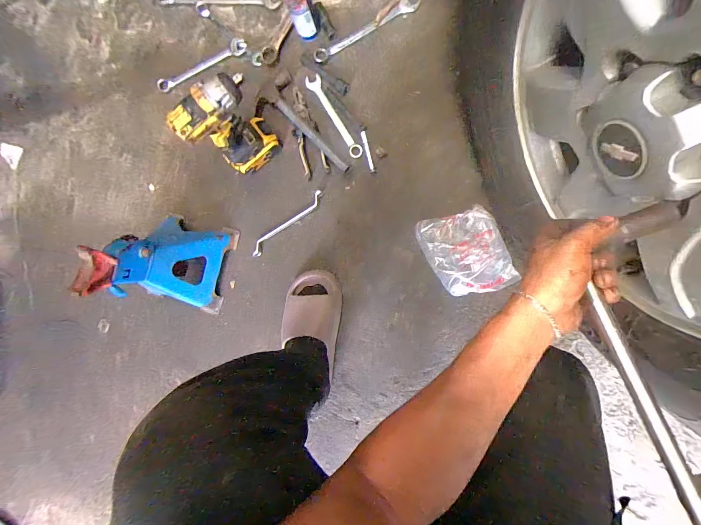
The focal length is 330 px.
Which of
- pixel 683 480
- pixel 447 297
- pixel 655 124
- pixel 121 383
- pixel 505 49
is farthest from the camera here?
pixel 121 383

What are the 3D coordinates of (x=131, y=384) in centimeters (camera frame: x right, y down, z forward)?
(-56.8, 31.9, 85.3)

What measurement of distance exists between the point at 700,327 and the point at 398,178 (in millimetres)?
518

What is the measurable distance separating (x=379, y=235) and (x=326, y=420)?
0.424m

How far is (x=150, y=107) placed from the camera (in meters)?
0.929

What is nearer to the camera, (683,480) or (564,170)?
(683,480)

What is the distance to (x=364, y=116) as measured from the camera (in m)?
0.714

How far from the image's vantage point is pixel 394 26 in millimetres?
716

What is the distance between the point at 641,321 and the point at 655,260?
91 mm

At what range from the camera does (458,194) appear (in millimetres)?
690

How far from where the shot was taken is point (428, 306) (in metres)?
0.694

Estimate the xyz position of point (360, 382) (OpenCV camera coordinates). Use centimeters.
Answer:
(2.2, 26.3, 72.0)

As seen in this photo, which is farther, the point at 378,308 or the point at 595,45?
the point at 378,308

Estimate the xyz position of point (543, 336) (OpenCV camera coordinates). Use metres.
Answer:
(0.177, 0.068, 0.301)

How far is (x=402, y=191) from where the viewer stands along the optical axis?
2.338 feet

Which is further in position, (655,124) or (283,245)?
(283,245)

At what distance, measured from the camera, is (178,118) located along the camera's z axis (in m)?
0.523

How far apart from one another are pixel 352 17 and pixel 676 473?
0.883 metres

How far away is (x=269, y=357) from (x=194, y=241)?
1.409ft

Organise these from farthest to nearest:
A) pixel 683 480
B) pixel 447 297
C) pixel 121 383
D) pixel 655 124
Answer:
pixel 121 383, pixel 447 297, pixel 655 124, pixel 683 480

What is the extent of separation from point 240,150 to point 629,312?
700 mm

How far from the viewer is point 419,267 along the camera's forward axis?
69.5cm

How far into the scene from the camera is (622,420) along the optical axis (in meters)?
0.643
